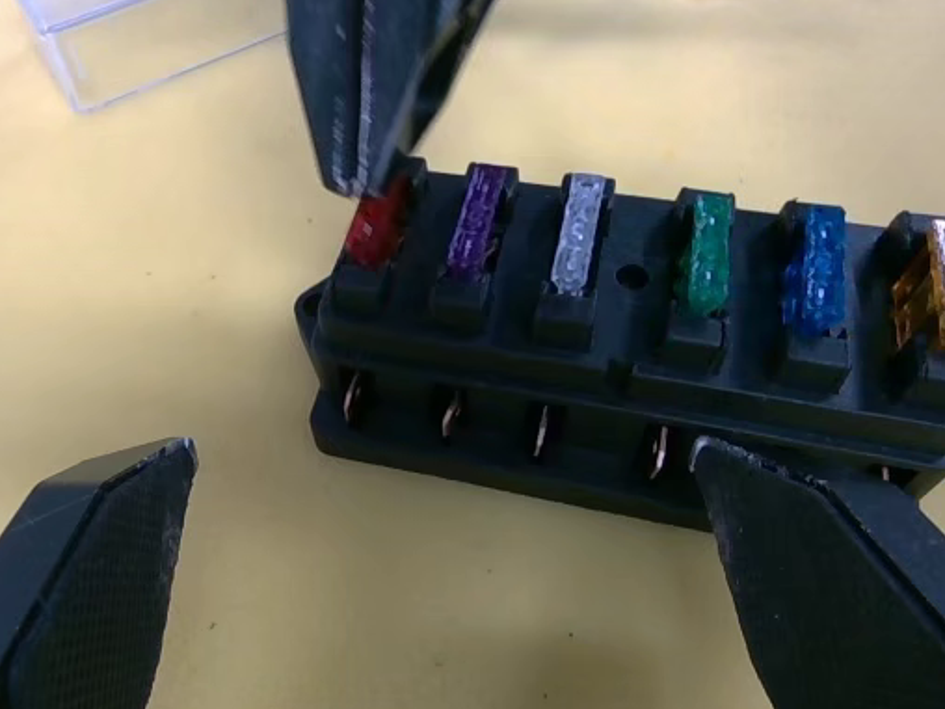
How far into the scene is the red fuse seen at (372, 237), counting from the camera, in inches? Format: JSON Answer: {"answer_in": 4}
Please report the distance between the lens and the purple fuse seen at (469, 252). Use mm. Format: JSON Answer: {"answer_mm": 105}
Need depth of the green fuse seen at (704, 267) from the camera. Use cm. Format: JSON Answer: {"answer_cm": 10}
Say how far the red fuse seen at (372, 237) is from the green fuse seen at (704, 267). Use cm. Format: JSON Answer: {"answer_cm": 5}
